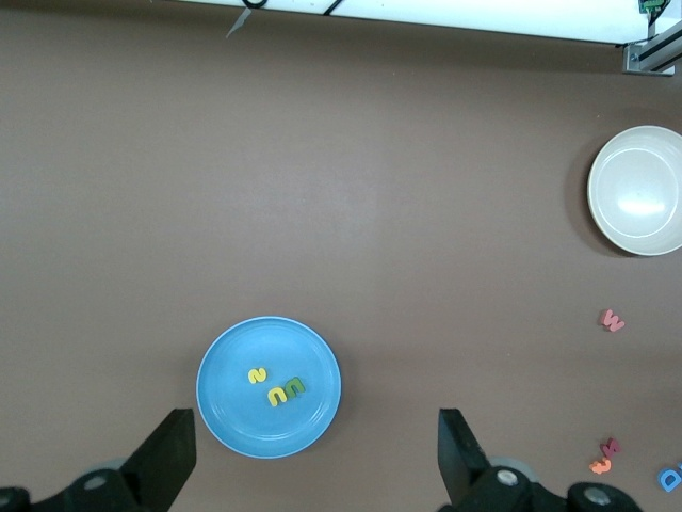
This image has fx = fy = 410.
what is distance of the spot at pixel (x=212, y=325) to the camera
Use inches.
23.1

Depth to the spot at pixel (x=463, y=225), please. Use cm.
61.9

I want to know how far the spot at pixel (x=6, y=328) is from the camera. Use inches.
22.1

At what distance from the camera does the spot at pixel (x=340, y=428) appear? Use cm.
60.3

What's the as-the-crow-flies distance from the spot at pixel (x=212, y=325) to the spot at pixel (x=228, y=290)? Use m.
0.055

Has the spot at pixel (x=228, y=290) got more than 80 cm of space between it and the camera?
nope

